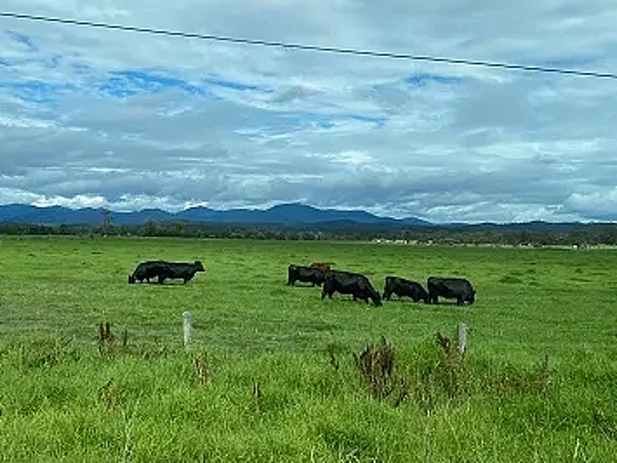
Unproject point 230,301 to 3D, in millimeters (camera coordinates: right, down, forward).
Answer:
(-3258, 2914, 34932)

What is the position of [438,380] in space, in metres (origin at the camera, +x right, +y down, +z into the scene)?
(1.95, 2.23, 13.06)

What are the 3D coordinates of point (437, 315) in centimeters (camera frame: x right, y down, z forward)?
(513, 337, 3458)

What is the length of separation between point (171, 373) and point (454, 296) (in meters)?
30.7

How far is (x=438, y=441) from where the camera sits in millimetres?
9641

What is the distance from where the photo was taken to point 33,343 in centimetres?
1490

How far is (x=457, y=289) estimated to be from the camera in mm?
42146

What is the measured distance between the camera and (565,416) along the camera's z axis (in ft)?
37.8

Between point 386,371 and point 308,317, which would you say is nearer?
point 386,371

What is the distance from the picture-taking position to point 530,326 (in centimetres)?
3084

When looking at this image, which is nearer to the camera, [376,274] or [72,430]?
[72,430]

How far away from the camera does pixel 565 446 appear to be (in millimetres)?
9896

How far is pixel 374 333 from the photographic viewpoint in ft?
86.0

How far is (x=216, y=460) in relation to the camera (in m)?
8.69

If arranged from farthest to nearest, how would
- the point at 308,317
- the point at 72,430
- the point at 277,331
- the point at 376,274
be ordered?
the point at 376,274 → the point at 308,317 → the point at 277,331 → the point at 72,430

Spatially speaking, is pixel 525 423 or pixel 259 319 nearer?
pixel 525 423

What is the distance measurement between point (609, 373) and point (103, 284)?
109 feet

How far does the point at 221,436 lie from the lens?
9523 millimetres

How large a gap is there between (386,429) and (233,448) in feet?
6.41

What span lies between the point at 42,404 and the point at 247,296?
27.3 meters

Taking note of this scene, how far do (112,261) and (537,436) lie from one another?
2364 inches

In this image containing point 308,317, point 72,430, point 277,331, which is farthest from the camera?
point 308,317

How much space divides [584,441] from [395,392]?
2519 millimetres
